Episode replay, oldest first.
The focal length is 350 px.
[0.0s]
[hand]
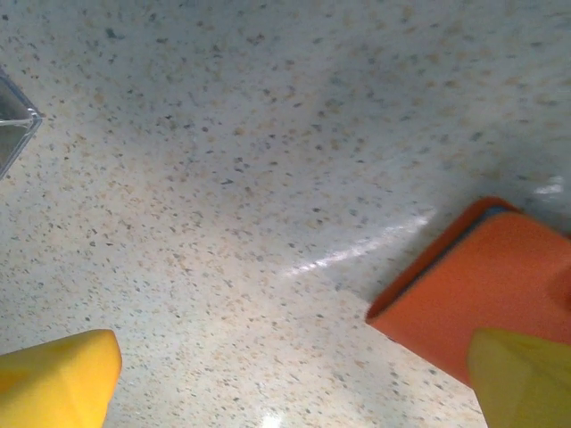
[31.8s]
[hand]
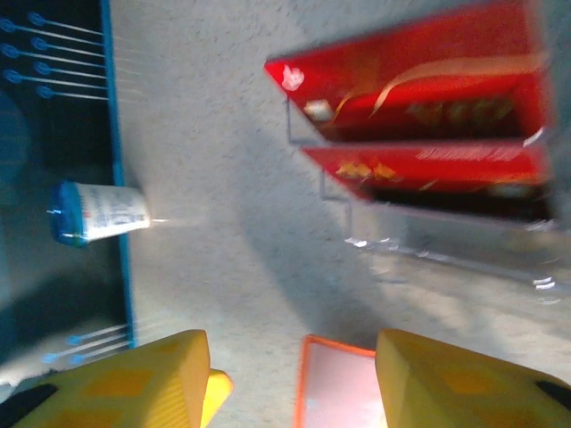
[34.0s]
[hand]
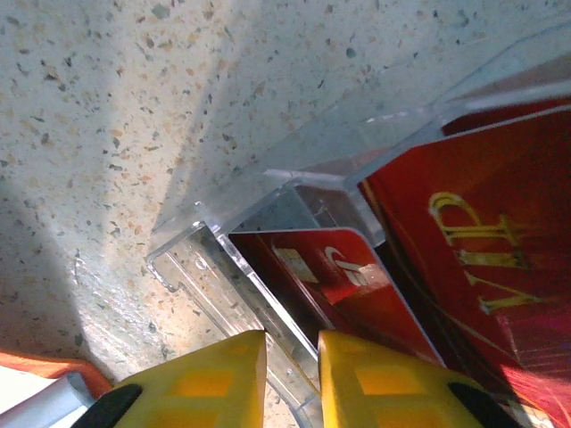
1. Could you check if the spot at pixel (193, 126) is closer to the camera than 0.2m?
yes
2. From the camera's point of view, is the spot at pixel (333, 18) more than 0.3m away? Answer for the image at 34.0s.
no
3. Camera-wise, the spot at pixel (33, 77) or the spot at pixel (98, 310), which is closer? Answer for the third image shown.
the spot at pixel (33, 77)
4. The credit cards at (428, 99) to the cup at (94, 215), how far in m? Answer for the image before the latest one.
0.461m
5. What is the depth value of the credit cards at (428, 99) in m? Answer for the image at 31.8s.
0.106m
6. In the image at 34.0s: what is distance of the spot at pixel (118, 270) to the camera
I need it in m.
0.125m
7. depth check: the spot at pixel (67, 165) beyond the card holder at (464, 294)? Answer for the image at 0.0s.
yes
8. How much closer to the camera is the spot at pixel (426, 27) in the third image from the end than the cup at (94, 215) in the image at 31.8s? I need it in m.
0.359m
